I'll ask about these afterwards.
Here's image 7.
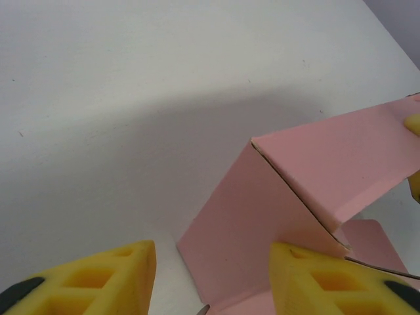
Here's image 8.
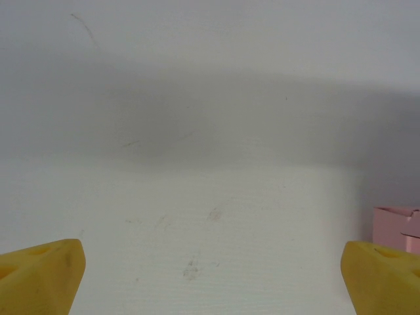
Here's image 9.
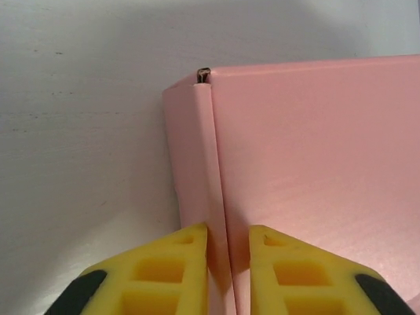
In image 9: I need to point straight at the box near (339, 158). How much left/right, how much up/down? 0.039 m right, then 0.012 m up
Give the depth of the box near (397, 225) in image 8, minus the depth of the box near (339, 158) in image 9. 0.094 m
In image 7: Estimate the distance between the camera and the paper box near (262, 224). 0.092 m
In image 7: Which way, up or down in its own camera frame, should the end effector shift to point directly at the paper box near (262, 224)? up
